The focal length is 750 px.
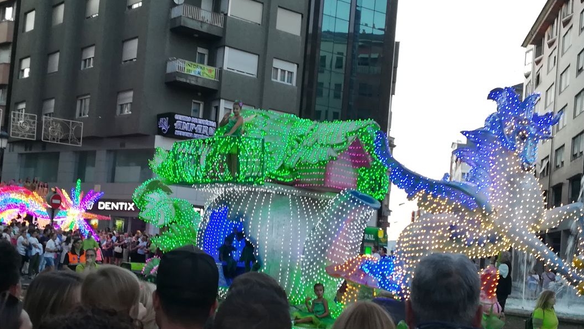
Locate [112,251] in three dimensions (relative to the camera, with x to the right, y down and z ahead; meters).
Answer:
(-6.25, 3.02, 26.06)

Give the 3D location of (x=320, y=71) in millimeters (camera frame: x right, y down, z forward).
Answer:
(1897, -6098, 49370)

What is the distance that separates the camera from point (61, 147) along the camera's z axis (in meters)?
39.0

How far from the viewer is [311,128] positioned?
48.0 feet

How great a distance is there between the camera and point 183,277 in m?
3.26

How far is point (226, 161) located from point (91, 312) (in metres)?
13.4

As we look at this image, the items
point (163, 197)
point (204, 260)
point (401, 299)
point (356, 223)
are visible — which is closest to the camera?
point (204, 260)

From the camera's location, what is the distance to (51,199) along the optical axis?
67.3 feet

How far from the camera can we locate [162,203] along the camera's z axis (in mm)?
17852

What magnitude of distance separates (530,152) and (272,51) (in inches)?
1086

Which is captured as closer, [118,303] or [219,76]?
[118,303]

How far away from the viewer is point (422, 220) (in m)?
10.4

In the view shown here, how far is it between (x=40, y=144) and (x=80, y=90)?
4883 millimetres

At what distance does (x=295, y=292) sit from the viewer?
14.6m

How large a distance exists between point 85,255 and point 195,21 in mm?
17428

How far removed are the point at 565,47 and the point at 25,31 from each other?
105 ft

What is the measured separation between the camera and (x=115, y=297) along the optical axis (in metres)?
4.14

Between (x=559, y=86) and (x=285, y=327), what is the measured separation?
4715 centimetres

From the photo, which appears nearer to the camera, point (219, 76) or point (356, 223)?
point (356, 223)

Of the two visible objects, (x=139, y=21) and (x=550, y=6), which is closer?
(x=139, y=21)

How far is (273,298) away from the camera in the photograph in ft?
10.4

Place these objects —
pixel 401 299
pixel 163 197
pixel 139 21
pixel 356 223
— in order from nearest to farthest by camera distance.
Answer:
pixel 401 299, pixel 356 223, pixel 163 197, pixel 139 21

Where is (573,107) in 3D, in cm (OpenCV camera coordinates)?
(1590, -319, 4248)
